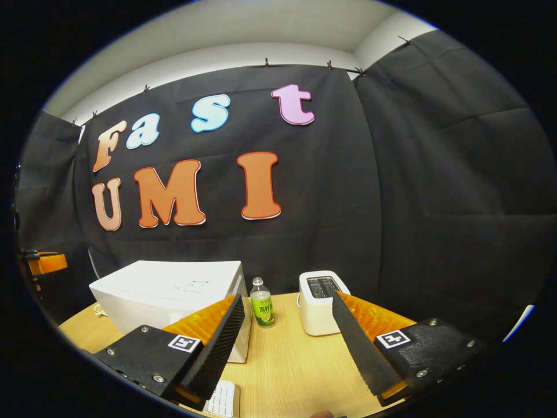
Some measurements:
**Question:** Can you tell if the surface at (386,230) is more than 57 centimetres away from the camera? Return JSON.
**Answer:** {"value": true}

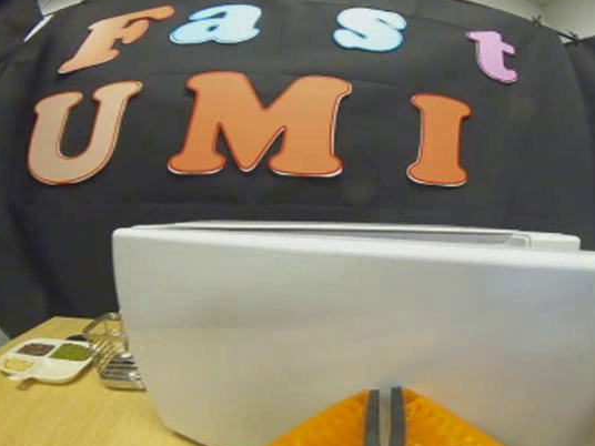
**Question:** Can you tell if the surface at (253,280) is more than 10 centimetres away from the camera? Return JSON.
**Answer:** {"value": true}

